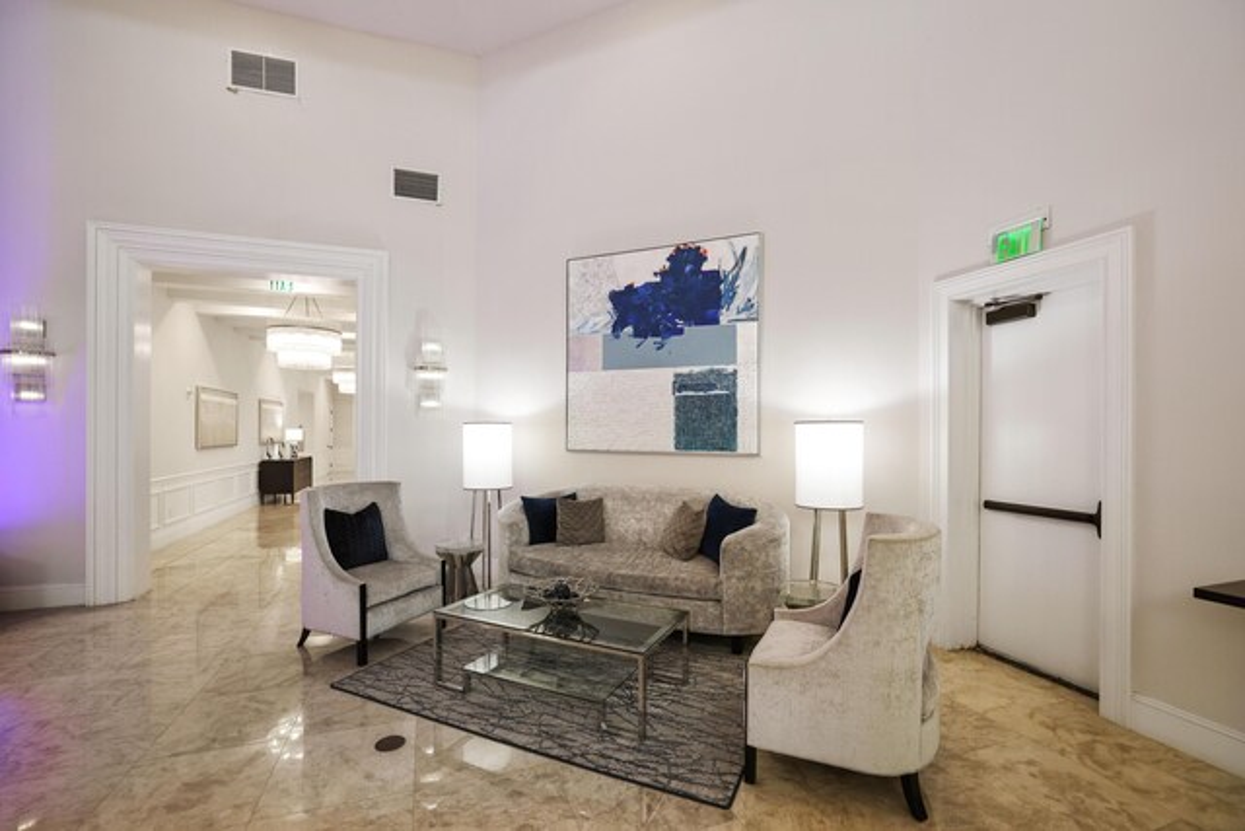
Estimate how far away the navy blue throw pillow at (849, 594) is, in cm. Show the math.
Edge pixels: (855, 570), (843, 623)
Real size ≈ 22.4 cm
Size in pixels = √((855 − 843)² + (623 − 570)²) = 54 px
Focal length ≈ 590 px
Distance = focal length × real size ÷ size in pixels = 590 × 22.4 ÷ 54 = 244.7 cm
